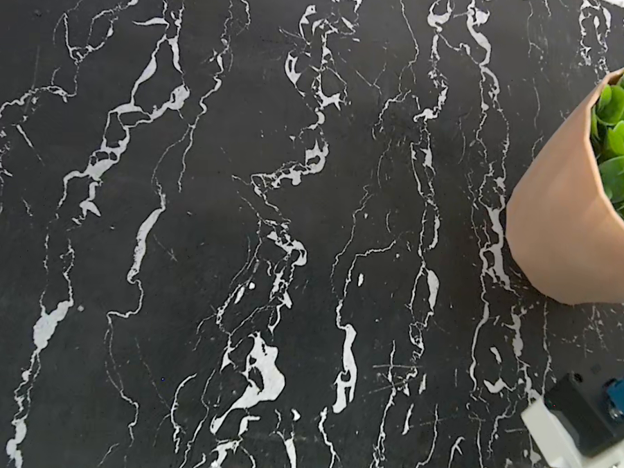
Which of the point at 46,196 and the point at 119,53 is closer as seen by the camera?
the point at 46,196

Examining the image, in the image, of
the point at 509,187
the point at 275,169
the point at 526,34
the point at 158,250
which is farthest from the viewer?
the point at 526,34

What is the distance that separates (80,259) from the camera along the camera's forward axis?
0.992 ft

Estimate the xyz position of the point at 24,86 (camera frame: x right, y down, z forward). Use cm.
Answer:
(-18.3, -9.0, 33.4)

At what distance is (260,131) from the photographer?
34.7 centimetres

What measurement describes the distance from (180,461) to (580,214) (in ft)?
0.852

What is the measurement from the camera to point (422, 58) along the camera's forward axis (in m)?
0.391

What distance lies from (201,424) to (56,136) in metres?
0.195

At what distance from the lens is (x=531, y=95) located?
39.7 cm

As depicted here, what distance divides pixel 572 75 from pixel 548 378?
0.272 meters

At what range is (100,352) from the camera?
11.33 inches

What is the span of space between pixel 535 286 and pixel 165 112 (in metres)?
0.292

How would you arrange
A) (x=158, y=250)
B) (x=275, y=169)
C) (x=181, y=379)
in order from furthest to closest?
(x=275, y=169) > (x=158, y=250) > (x=181, y=379)

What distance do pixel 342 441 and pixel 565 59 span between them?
38.2 cm

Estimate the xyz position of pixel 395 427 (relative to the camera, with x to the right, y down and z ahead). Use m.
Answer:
(0.054, 0.115, 0.292)

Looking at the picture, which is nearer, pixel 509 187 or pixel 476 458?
pixel 476 458

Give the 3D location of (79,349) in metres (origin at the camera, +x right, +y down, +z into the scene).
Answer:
(-0.128, 0.061, 0.287)

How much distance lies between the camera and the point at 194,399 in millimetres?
285

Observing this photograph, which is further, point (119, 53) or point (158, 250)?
point (119, 53)

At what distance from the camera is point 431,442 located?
0.292m

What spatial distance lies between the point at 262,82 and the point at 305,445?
0.241 metres

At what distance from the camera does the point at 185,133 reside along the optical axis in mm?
338

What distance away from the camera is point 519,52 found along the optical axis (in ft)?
1.350
